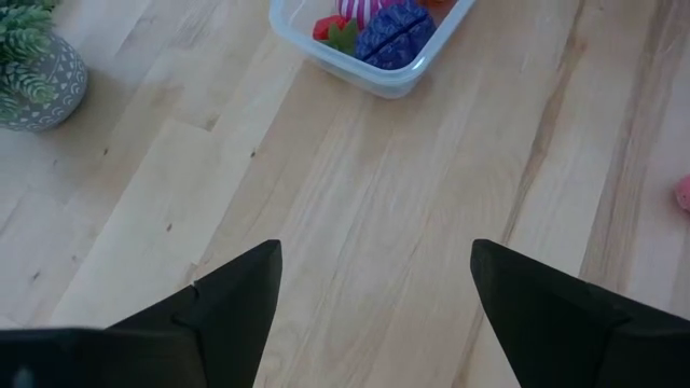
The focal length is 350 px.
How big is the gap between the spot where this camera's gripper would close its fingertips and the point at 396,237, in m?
0.13

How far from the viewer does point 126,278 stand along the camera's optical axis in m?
0.26

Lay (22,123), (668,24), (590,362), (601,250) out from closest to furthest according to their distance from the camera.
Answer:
(590,362) → (601,250) → (668,24) → (22,123)

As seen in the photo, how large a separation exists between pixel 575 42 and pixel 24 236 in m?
0.46

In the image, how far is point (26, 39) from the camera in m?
0.24

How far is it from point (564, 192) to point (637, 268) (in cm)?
5.8

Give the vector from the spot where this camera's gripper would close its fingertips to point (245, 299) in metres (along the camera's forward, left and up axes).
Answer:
(-0.032, 0.033, -0.004)

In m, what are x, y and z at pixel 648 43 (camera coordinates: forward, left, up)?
(0.242, -0.211, 0.108)

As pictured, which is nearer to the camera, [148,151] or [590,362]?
[590,362]

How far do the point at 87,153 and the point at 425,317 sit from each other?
0.31 meters

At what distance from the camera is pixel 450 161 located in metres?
0.24

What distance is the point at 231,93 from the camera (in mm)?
292

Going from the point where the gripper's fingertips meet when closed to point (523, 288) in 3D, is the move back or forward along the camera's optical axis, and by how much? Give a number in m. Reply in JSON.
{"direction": "back", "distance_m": 0.029}

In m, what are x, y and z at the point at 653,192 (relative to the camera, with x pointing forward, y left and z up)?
(0.214, -0.189, 0.003)

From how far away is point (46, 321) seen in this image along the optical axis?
25.9 cm

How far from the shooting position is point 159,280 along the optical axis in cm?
25.3

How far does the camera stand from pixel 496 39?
10.38 inches

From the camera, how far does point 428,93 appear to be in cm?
26.0

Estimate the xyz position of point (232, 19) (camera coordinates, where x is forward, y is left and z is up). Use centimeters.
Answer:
(31.6, 10.5, 16.1)

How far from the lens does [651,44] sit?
24.2 centimetres

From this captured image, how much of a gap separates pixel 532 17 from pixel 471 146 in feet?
0.39

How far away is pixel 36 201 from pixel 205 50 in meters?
0.19

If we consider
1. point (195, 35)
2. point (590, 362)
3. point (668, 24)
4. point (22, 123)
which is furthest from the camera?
point (195, 35)

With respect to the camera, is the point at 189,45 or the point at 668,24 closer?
the point at 668,24

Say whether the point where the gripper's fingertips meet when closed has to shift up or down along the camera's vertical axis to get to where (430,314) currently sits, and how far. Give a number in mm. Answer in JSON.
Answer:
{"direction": "down", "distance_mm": 53}

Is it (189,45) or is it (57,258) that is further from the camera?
(189,45)

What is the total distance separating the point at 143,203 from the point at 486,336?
26.6 cm
